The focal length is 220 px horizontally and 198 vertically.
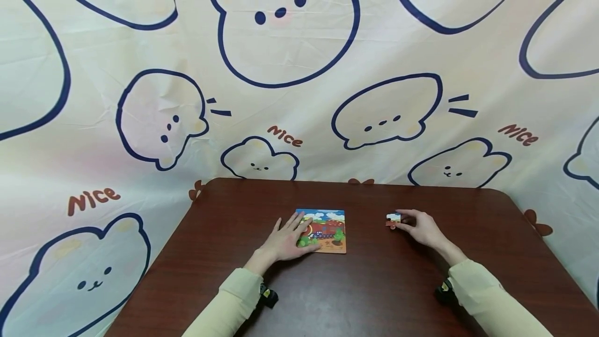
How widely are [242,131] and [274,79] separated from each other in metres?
0.202

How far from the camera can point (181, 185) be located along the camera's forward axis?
649 mm

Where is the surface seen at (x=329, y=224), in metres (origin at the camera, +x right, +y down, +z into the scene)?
(0.070, 0.176, 0.637)

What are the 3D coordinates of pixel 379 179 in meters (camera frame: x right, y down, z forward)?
(0.248, 0.039, 0.747)

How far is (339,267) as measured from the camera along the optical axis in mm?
543

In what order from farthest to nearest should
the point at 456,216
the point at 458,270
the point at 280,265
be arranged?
the point at 456,216 → the point at 280,265 → the point at 458,270

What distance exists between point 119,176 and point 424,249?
2.353 feet

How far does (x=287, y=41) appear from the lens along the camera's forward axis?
446 mm

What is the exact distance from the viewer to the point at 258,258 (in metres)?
0.488

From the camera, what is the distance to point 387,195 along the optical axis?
0.730 meters

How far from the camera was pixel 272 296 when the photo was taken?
1.578 ft

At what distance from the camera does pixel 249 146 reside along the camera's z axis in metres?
0.668

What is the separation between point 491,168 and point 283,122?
0.619 metres

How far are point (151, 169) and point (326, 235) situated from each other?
47.5 cm

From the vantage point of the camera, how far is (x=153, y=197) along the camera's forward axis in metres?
0.542

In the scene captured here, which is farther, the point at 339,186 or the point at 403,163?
the point at 339,186

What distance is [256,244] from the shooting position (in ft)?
1.980

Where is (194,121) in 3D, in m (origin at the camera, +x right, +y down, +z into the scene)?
(-0.311, -0.149, 0.629)

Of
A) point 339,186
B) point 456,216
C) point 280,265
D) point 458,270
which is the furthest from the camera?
point 339,186

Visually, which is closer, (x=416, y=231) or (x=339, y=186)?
(x=416, y=231)

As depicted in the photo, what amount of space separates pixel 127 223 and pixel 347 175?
0.598 meters

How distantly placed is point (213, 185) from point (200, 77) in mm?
404

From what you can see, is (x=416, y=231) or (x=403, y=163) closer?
(x=416, y=231)
